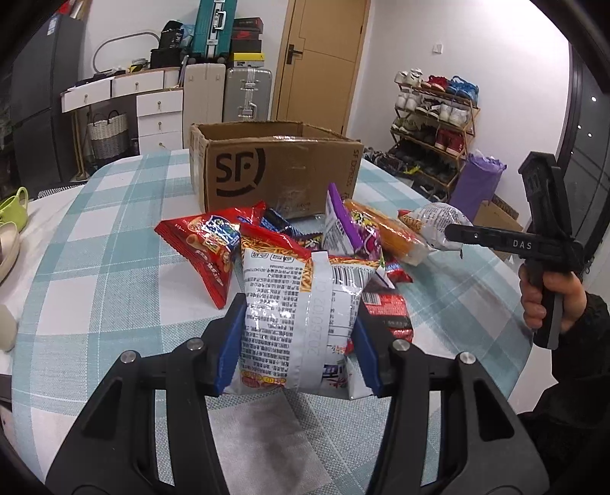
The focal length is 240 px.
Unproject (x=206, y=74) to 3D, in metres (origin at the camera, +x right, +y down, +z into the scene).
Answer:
(-0.725, -1.295, 1.414)

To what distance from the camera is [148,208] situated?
13.33 inches

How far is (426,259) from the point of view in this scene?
0.328 m

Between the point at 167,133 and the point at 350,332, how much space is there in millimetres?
2066

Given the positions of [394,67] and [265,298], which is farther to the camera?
[394,67]

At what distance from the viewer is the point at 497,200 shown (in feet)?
4.292

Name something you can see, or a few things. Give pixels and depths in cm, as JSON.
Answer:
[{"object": "white noodle-snack bag", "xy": [301, 308], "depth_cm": 10.3}]

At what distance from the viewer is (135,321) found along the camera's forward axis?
182 mm

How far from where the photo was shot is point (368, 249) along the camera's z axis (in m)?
0.204

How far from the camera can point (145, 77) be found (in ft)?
4.060

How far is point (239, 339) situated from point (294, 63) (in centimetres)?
283.4

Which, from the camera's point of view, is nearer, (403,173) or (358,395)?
(358,395)

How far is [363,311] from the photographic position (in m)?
0.101

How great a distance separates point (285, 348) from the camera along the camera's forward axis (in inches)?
3.84

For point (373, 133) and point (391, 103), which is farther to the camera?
point (373, 133)

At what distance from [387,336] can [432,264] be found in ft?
0.976

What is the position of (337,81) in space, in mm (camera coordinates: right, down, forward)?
(496, -1953, 2415)

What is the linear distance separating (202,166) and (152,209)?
15.7 cm
